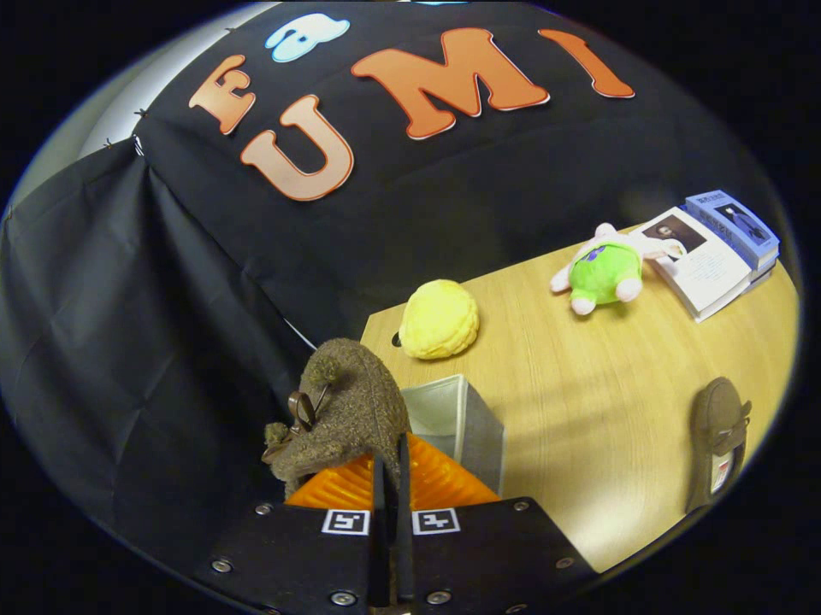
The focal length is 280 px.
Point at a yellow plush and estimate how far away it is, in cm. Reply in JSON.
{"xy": [440, 321], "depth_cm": 47.5}
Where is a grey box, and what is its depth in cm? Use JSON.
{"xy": [447, 408], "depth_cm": 28.6}
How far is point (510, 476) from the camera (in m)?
0.289
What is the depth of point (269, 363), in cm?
79.5
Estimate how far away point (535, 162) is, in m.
0.466
